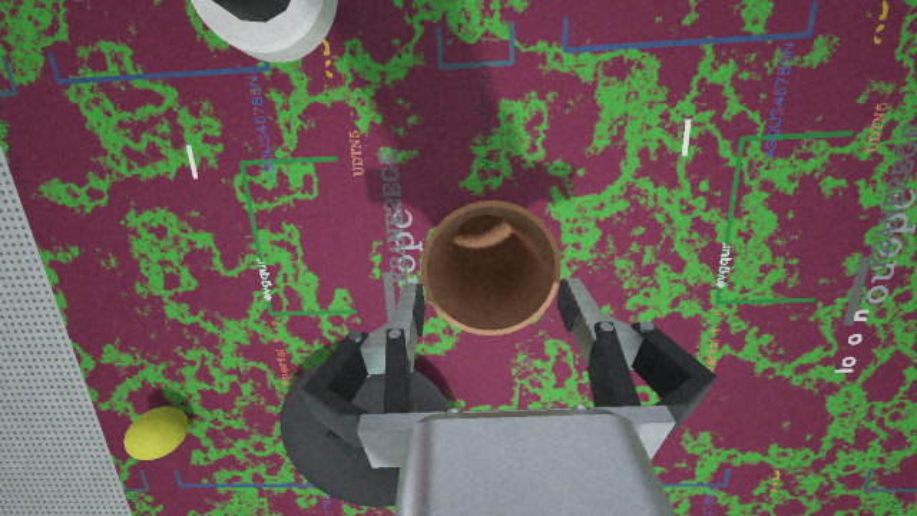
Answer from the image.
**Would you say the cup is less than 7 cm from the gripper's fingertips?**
No.

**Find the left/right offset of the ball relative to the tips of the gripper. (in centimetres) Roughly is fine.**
Left: 26 cm.

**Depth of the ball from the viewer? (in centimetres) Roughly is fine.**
26 cm.

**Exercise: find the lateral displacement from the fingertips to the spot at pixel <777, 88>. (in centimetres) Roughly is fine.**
Right: 20 cm.

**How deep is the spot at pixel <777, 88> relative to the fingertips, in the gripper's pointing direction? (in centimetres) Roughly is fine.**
12 cm.

